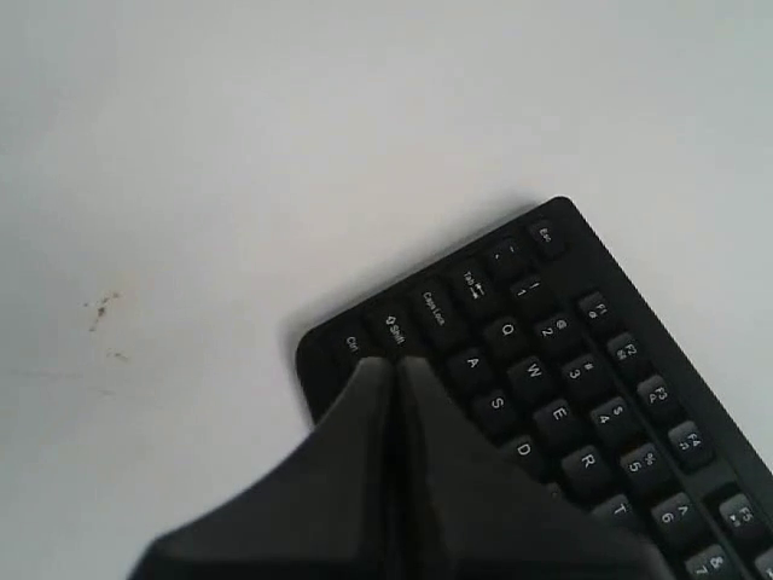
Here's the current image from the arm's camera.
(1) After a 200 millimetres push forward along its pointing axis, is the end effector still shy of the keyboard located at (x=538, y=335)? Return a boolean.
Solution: false
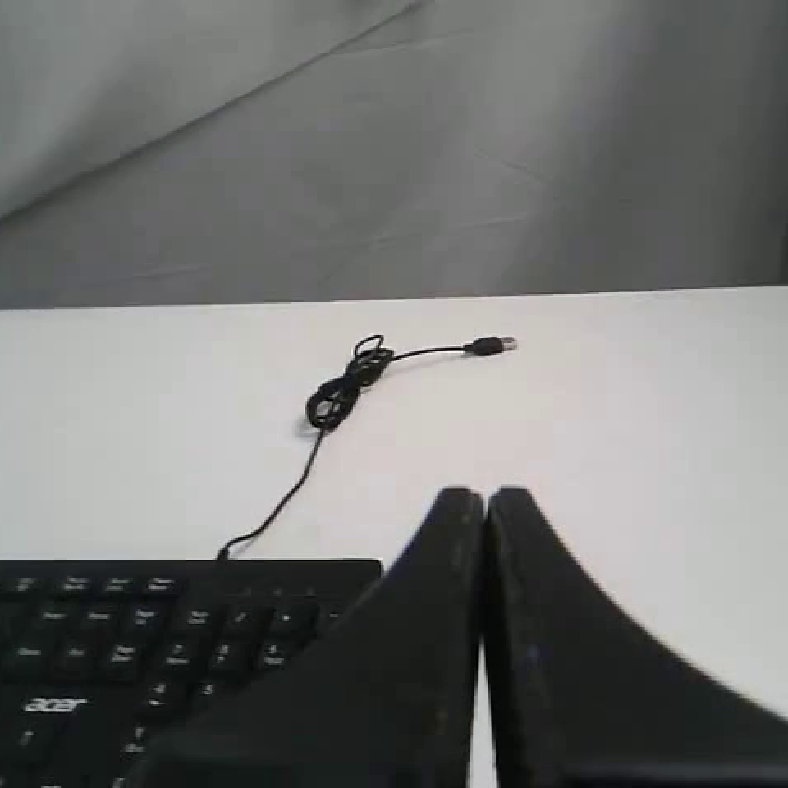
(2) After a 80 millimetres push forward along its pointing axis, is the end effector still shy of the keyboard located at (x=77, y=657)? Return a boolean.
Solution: true
